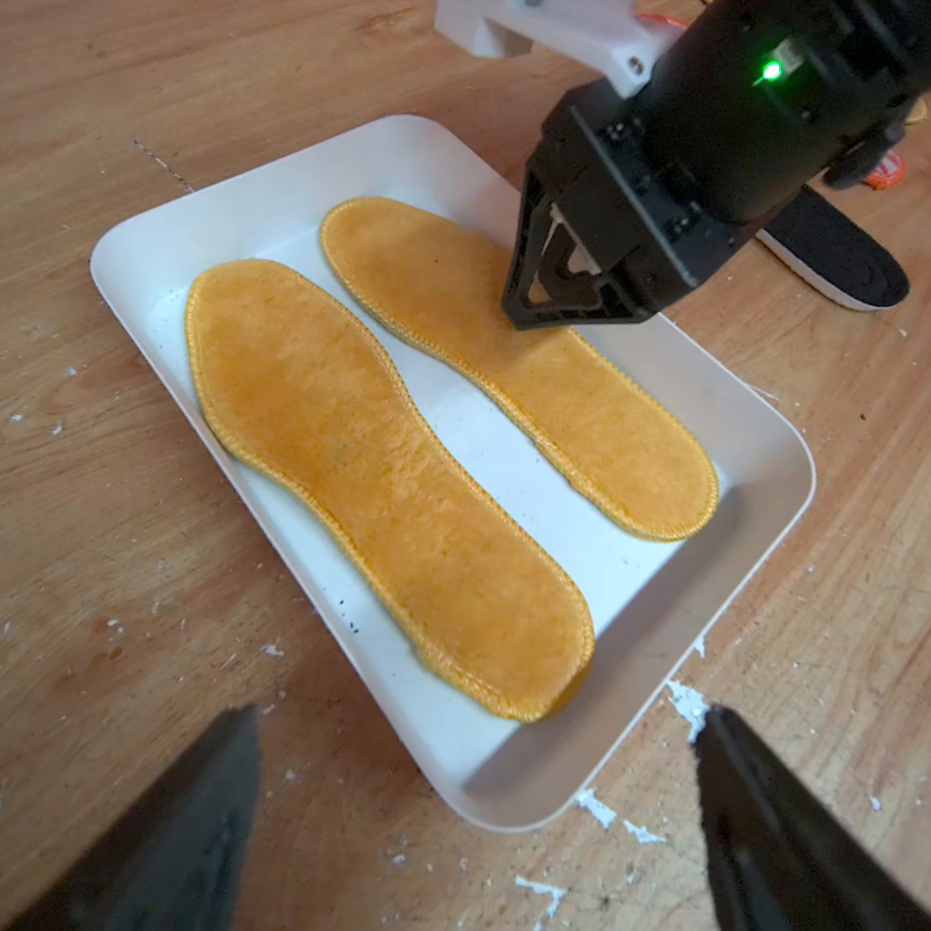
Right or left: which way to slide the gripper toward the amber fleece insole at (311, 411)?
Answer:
Left
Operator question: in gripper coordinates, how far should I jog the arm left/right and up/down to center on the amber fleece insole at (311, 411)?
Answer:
6.6 cm to the left, 2.8 cm down
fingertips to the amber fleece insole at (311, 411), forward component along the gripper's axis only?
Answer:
15.7 cm
